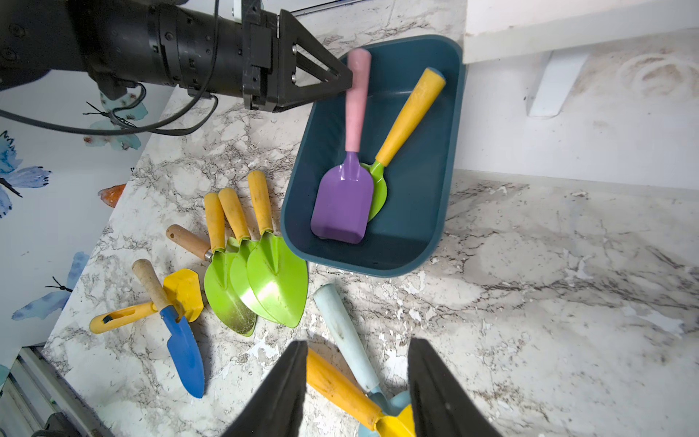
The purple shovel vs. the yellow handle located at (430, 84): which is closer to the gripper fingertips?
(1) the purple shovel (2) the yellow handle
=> 1
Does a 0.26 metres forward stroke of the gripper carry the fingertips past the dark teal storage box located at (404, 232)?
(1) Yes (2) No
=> 1
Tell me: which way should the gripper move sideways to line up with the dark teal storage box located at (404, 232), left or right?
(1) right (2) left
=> 1
